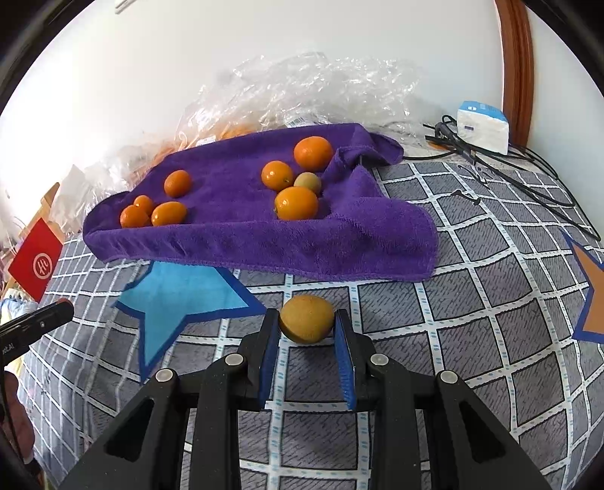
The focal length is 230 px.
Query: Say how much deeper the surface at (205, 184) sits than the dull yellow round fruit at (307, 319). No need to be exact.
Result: 7 inches
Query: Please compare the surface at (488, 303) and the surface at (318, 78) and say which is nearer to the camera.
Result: The surface at (488, 303)
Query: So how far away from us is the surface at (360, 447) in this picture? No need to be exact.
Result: 3 inches
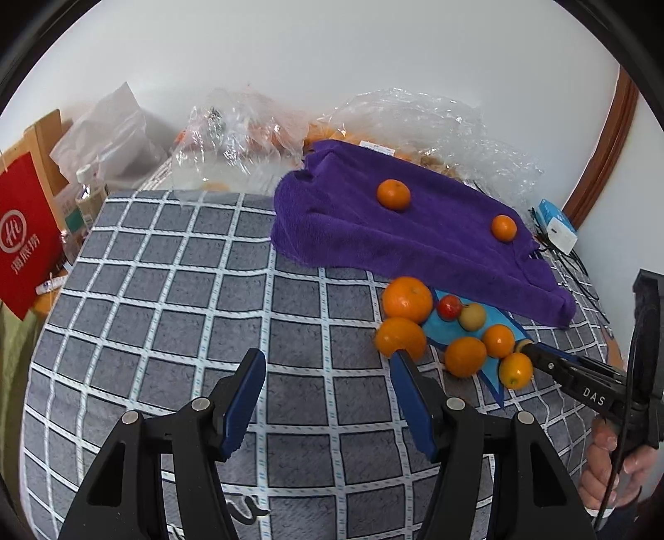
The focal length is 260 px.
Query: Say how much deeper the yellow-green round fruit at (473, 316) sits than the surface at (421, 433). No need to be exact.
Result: 5 inches
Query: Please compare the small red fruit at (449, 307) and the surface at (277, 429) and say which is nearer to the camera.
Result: The surface at (277, 429)
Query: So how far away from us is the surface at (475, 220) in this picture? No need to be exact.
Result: 13 inches
